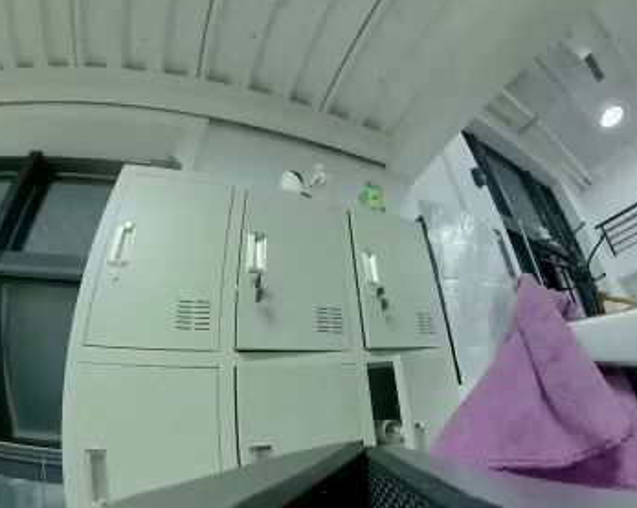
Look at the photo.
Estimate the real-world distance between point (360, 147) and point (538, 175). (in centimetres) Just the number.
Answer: 459
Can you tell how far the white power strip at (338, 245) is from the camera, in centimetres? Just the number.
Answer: No white power strip in view
